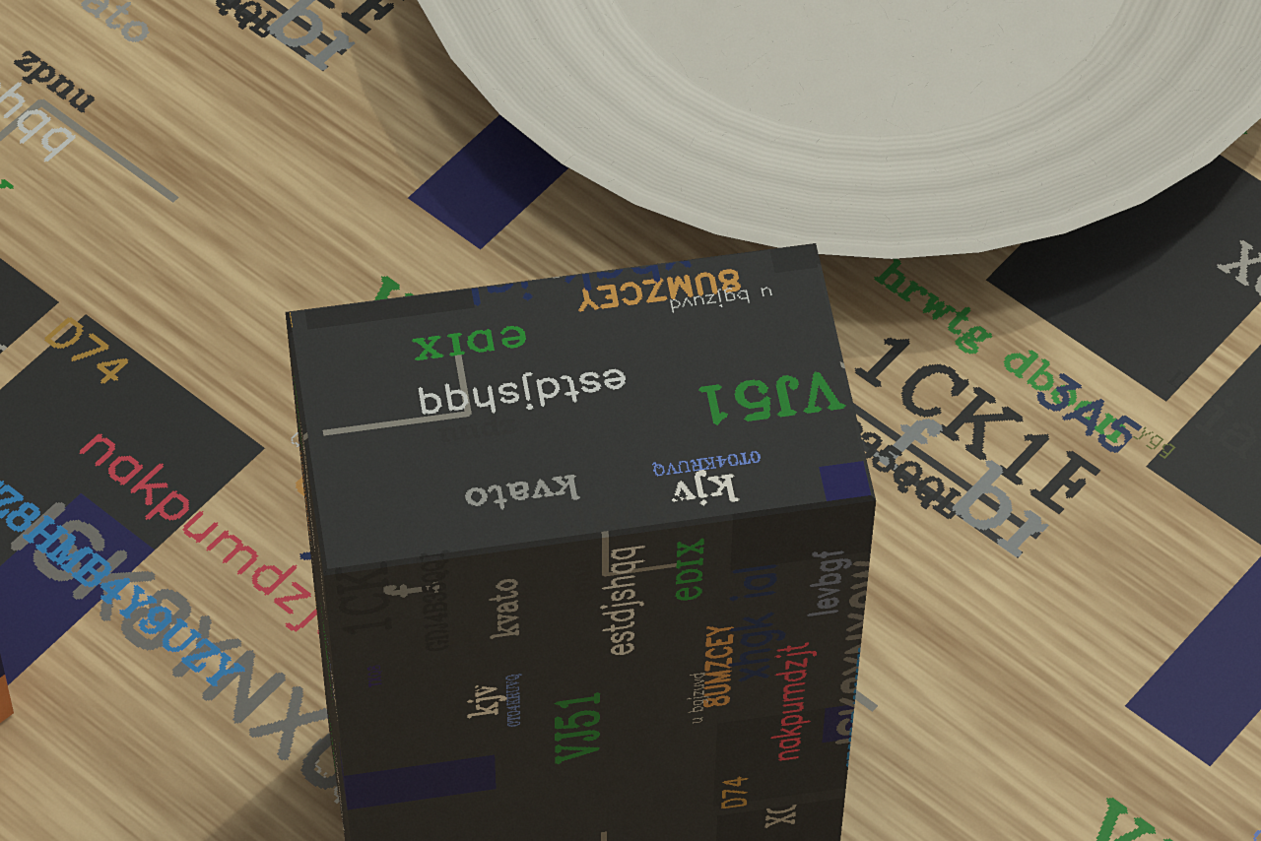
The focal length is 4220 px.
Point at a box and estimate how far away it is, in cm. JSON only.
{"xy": [588, 553], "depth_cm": 76.5}
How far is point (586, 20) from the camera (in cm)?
102.1
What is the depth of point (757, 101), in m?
1.012
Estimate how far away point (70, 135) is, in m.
1.010
